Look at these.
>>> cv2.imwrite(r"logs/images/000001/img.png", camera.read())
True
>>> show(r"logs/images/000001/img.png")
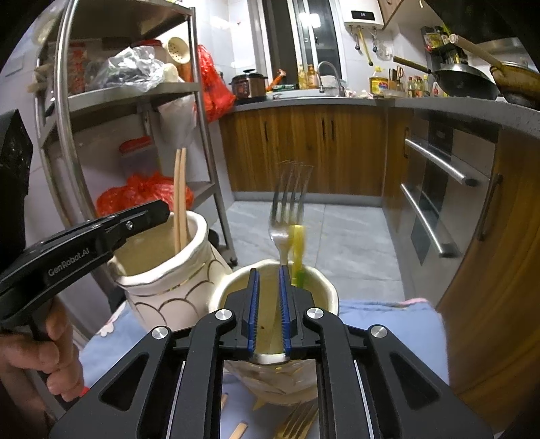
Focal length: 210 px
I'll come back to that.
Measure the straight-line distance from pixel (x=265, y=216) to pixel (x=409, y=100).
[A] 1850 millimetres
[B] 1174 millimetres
[B] 1174 millimetres
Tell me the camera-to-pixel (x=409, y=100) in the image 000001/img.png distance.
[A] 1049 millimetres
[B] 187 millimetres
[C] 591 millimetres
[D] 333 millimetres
[C] 591 millimetres
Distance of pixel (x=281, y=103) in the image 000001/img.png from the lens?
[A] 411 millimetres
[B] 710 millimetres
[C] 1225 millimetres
[C] 1225 millimetres
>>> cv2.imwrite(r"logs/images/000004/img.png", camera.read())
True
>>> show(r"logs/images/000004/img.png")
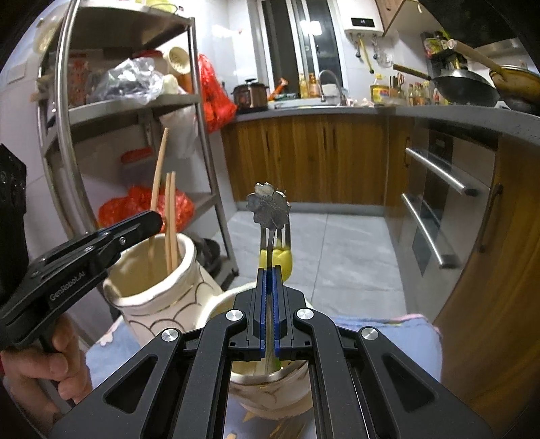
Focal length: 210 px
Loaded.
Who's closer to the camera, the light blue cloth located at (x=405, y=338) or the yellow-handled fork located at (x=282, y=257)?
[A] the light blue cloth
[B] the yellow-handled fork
[B] the yellow-handled fork
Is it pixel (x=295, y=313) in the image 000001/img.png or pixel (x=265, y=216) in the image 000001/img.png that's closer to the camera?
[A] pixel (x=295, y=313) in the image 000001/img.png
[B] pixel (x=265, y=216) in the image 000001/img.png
[A] pixel (x=295, y=313) in the image 000001/img.png
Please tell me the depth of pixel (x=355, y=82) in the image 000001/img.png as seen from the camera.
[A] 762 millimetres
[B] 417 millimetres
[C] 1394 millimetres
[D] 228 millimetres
[C] 1394 millimetres
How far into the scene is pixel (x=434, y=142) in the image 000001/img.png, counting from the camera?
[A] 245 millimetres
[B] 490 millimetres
[B] 490 millimetres
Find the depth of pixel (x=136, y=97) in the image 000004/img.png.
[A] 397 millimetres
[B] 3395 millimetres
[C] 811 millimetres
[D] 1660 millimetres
[A] 397 millimetres
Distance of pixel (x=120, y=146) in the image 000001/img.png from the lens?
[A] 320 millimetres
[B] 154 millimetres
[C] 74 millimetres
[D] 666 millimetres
[D] 666 millimetres
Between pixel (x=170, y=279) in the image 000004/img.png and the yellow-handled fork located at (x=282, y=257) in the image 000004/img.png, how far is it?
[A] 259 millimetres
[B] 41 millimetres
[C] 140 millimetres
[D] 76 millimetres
[D] 76 millimetres
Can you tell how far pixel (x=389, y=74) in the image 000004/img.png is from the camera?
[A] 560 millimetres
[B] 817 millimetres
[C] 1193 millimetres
[C] 1193 millimetres
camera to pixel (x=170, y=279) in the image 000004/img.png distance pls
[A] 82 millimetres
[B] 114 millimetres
[B] 114 millimetres
